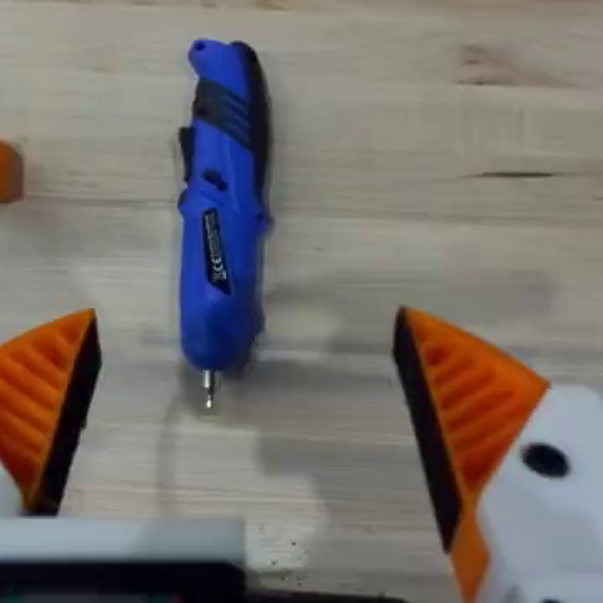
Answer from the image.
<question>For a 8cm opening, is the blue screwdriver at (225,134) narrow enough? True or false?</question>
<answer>True.</answer>
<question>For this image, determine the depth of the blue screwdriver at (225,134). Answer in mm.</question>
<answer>368mm.</answer>
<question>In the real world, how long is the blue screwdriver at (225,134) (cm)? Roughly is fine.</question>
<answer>20cm.</answer>
